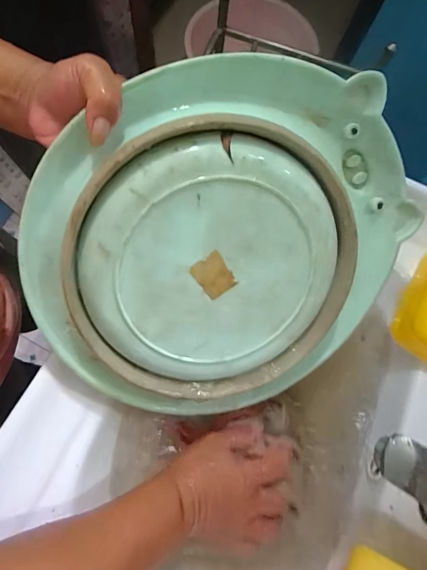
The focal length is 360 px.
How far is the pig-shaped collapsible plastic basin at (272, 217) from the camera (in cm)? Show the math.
Endpoints: (19, 225), (420, 225)
Actual size ~ 35.0 cm
Apparent size = 420 - 19 = 401 px
Depth = focal length * actual size / apparent size = 360 * 35.0 / 401 = 31.4 cm
